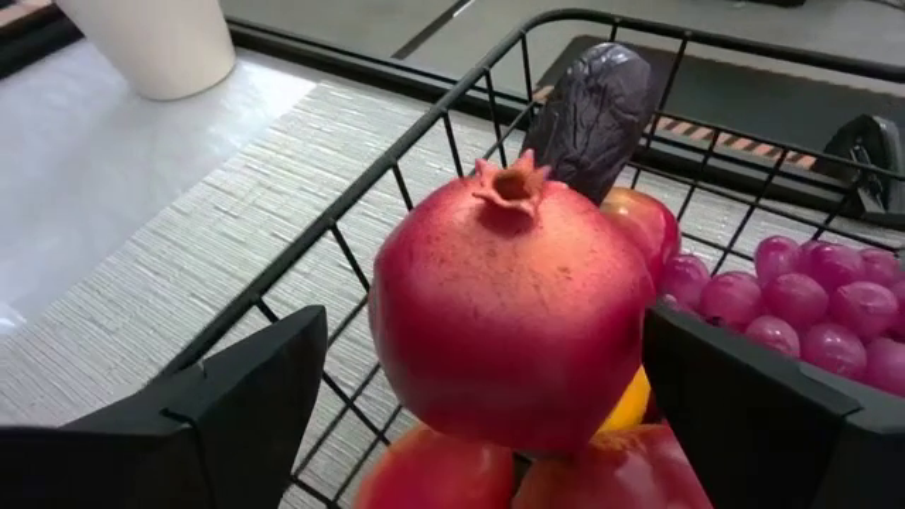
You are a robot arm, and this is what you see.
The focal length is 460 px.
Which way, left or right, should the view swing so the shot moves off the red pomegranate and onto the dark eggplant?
right

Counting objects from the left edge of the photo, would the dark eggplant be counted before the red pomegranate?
no

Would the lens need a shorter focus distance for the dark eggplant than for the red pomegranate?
no

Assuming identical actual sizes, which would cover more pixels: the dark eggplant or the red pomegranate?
the red pomegranate

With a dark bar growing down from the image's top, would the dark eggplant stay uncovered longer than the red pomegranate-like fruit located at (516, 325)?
no

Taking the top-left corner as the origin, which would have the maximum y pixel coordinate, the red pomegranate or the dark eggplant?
the red pomegranate

